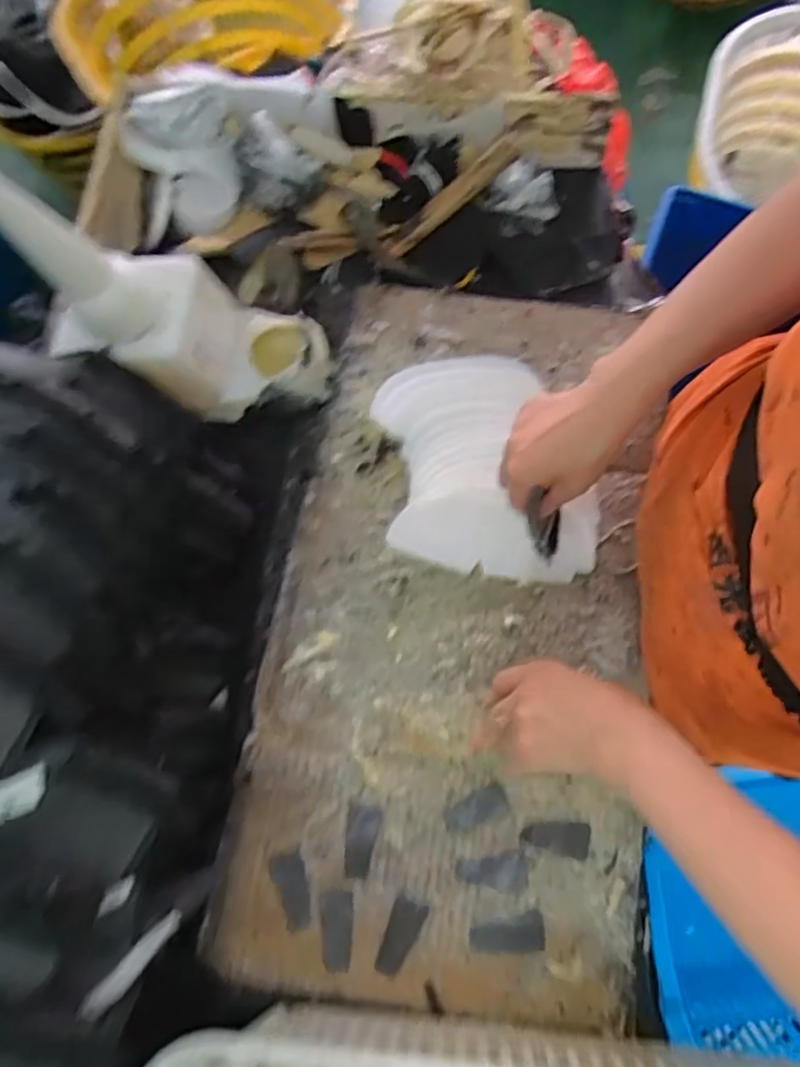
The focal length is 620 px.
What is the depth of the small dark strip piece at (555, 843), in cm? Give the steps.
Endpoints: (521, 830), (590, 845)
Real size ≈ 5.6 cm
Apparent size = √((590 − 521)² + (845 − 830)²) = 71 px
Distance = focal length × real size ÷ apparent size = 620 × 5.6 ÷ 71 = 48.9 cm
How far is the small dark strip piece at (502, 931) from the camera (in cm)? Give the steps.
Endpoints: (469, 940), (544, 929)
Real size ≈ 5.9 cm
Apparent size = √((544 − 469)² + (940 − 929)²) = 76 px
Distance = focal length × real size ÷ apparent size = 620 × 5.9 ÷ 76 = 48.1 cm
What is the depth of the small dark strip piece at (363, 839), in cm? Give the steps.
Endpoints: (368, 803), (349, 878)
Real size ≈ 6.3 cm
Apparent size = √((368 − 349)² + (878 − 803)²) = 77 px
Distance = focal length × real size ÷ apparent size = 620 × 6.3 ÷ 77 = 50.7 cm
